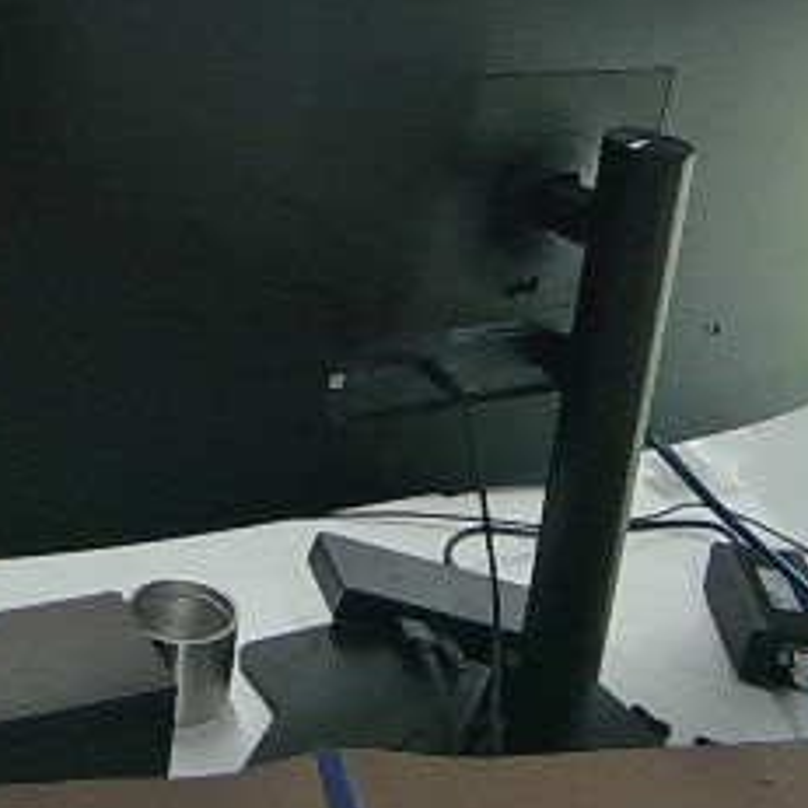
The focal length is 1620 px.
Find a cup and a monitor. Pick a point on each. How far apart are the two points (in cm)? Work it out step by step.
Cup: pixel (187, 620), depth ≈ 80.7 cm
Monitor: pixel (309, 78), depth ≈ 64.8 cm
Offset in the image plane ≈ 26.4 cm
Depth offset = 80.7 − 64.8 = 15.9 cm
Total distance = √(offset in the image plane² + depth offset²) = √(26.4² + 15.9²) = 30.8 cm
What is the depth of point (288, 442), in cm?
72.3
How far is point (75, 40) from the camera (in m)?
0.598
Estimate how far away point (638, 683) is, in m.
0.874
